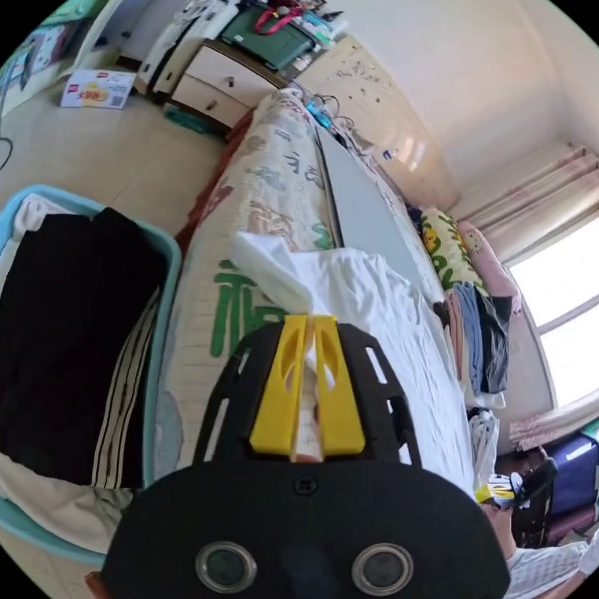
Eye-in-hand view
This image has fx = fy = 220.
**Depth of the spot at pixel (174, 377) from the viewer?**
Roughly 14 cm from the viewpoint.

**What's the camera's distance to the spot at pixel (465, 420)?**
It's about 41 cm away.

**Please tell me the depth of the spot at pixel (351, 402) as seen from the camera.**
It's roughly 7 cm from the lens.

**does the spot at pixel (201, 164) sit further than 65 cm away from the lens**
yes

